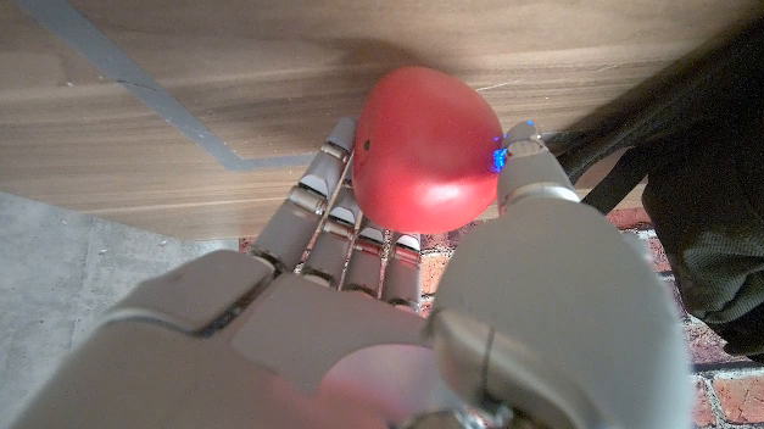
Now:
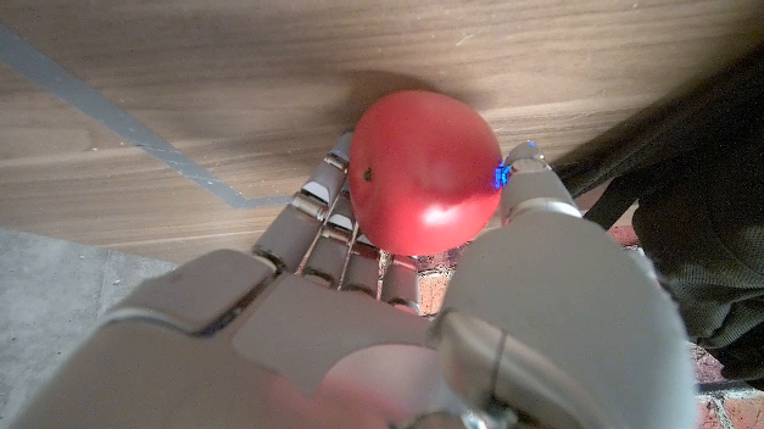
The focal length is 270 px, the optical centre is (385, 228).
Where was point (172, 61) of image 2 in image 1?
out of view
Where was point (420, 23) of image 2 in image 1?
out of view
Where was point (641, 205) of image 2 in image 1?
[651, 181]
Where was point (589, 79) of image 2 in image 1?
[624, 18]
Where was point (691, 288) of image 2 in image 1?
[706, 257]
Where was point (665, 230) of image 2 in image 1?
[682, 200]
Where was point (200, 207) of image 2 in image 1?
[191, 168]
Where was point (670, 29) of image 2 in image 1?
out of view
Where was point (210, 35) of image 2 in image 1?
out of view
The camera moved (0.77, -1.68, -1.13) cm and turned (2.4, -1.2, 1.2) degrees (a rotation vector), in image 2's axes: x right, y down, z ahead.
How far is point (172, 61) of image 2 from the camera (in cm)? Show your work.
Match in image 1: out of view, so can't triangulate
Estimated depth ≈ 10.9 cm
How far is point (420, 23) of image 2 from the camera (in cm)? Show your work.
Match in image 1: out of view, so can't triangulate
Estimated depth ≈ 10.3 cm
